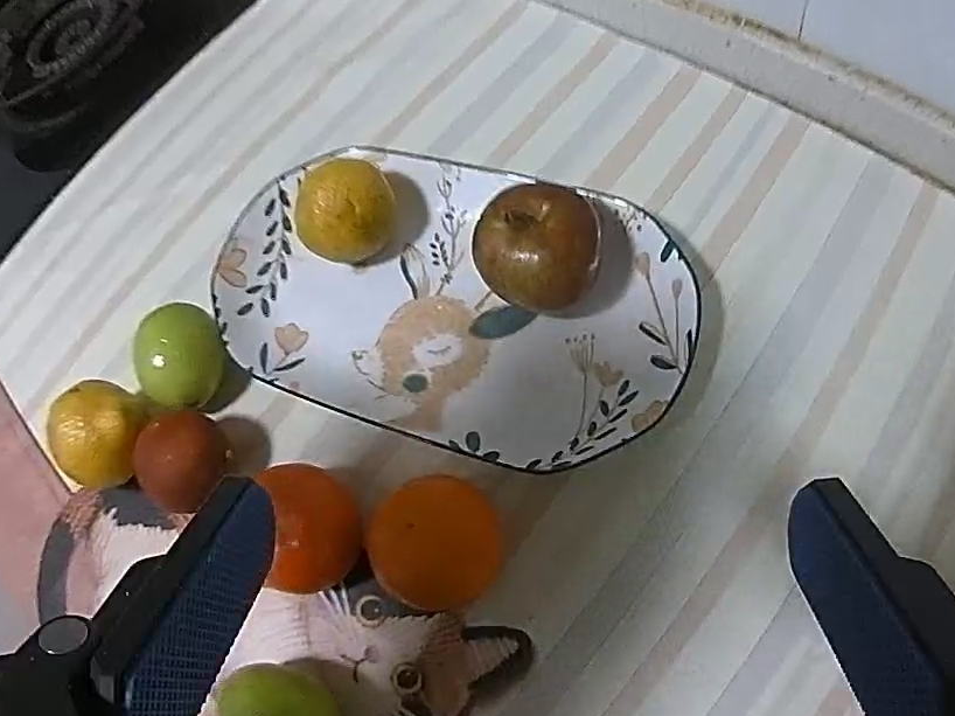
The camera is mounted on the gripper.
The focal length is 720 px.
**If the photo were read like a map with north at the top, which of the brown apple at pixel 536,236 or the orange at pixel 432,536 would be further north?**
the brown apple

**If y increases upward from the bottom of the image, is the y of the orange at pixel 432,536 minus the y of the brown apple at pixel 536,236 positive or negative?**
negative

